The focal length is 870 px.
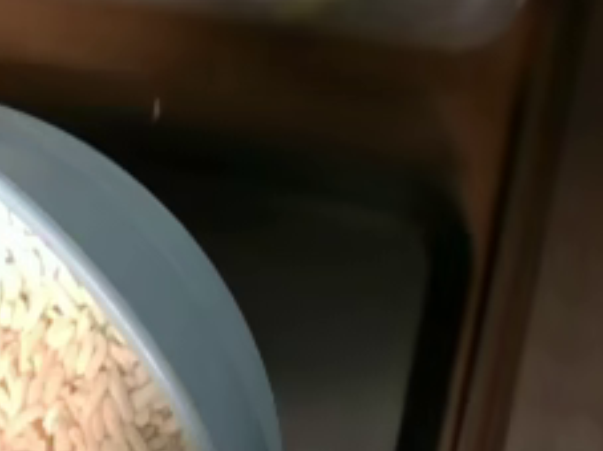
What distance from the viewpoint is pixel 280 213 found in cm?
27.4

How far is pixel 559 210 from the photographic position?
26.6cm

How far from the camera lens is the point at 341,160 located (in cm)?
27.5

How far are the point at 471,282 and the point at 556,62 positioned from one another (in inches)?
2.91

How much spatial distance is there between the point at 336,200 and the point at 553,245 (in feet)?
0.221

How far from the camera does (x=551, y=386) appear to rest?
10.23 inches

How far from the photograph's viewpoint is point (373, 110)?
0.276 meters

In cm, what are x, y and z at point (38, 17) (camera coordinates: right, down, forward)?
(-9.1, -7.2, 29.2)

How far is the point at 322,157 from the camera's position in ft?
0.906

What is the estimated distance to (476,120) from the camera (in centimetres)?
27.2

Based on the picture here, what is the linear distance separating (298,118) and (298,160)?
0.014m

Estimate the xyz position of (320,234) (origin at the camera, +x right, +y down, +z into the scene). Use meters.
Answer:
(0.006, 0.003, 0.272)

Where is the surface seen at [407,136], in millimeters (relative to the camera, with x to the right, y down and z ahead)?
(33, -28, 274)

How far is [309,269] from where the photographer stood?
271 millimetres

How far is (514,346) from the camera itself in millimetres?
262

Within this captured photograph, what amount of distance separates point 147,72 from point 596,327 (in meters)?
0.163

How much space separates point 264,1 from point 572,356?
0.146m
